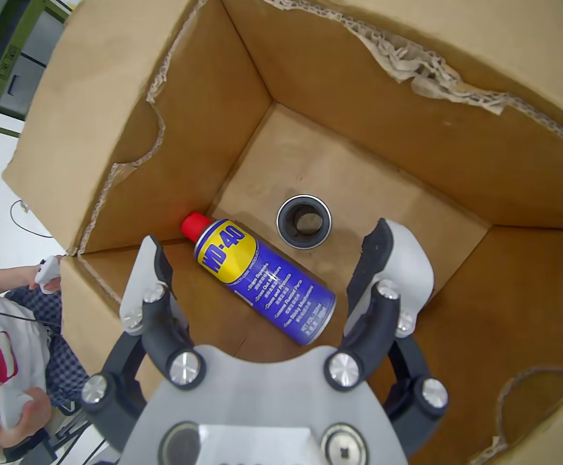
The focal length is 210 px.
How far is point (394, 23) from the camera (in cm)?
9.1
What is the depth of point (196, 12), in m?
0.128
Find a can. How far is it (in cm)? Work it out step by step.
Location: (265, 282)
Opposite edges: (203, 230), (325, 326)
Apparent size = √((325 − 203)² + (326 − 230)²) = 155 px
Real size ≈ 15.7 cm
Depth = focal length × real size ÷ apparent size = 210 × 15.7 ÷ 155 = 21.3 cm
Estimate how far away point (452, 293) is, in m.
0.201
